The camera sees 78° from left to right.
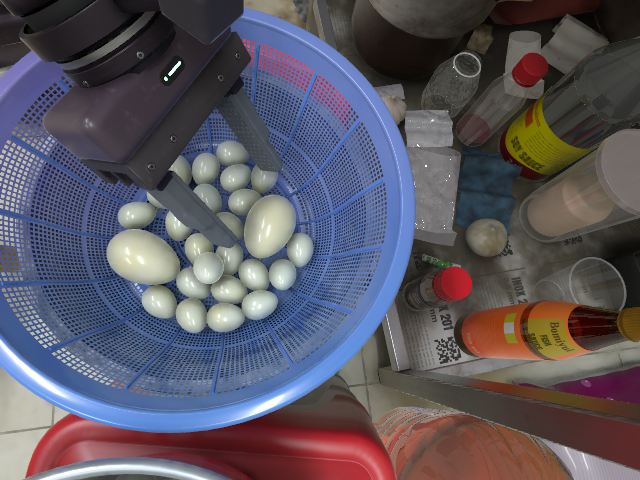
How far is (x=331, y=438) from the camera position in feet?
0.971

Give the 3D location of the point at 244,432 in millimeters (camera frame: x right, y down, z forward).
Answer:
(-55, 141, 289)

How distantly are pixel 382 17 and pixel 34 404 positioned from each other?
2.625 ft

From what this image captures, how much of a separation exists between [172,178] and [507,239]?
583 mm

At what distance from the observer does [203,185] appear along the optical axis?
335 mm

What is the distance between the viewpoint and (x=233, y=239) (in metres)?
0.287

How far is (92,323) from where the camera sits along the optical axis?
28.5 centimetres

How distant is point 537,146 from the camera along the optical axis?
1.990ft

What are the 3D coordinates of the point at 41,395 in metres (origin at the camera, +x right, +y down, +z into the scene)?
(-0.146, 0.082, 0.208)

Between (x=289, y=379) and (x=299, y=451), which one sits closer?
(x=289, y=379)

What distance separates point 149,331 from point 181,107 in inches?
6.89

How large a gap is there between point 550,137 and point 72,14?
1.994 feet

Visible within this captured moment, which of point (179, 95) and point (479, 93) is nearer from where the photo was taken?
point (179, 95)

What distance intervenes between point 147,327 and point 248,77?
21.4 cm

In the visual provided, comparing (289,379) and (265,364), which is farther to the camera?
(265,364)

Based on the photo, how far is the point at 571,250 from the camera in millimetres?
668

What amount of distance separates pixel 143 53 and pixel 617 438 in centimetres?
31.7

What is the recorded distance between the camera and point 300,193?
365mm

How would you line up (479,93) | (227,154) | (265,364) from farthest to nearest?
(479,93)
(227,154)
(265,364)

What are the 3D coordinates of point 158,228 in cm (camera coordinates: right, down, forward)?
(-14.0, -1.0, 34.2)

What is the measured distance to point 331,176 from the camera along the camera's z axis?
0.352 meters

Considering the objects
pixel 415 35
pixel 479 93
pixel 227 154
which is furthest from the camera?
pixel 479 93

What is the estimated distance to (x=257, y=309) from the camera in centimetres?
31.1
